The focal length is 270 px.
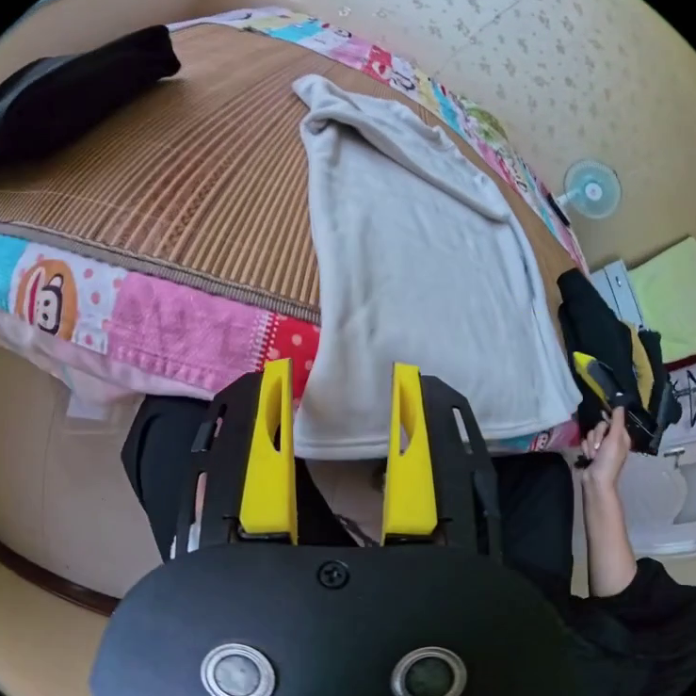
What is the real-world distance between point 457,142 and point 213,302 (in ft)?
2.92

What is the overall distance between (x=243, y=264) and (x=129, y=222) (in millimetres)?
115

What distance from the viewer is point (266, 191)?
24.4cm

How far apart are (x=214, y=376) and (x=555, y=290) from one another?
86.1 centimetres

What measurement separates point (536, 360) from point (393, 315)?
316mm

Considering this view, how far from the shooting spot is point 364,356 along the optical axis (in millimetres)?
224

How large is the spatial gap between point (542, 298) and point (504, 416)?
290 millimetres

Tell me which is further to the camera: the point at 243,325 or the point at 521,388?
the point at 521,388

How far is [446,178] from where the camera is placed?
1.301 feet

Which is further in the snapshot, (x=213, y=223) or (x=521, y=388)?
(x=521, y=388)

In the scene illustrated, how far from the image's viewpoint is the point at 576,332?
53.1 centimetres

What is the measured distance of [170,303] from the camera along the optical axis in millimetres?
173

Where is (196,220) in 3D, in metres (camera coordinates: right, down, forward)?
(-0.133, -0.115, 0.199)

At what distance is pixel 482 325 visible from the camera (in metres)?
0.33

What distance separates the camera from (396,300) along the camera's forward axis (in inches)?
10.35

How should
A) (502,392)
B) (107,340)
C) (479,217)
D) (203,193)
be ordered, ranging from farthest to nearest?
1. (479,217)
2. (502,392)
3. (203,193)
4. (107,340)

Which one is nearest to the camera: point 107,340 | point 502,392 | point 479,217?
point 107,340

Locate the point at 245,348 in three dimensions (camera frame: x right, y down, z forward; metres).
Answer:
(-0.078, 0.000, 0.194)

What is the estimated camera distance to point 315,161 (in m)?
0.27

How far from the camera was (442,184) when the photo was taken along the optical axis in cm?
38.2

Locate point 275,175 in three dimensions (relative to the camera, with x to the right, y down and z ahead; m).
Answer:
(-0.080, -0.195, 0.259)

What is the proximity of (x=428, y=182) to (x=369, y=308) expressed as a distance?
292 millimetres

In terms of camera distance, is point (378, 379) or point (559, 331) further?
point (559, 331)
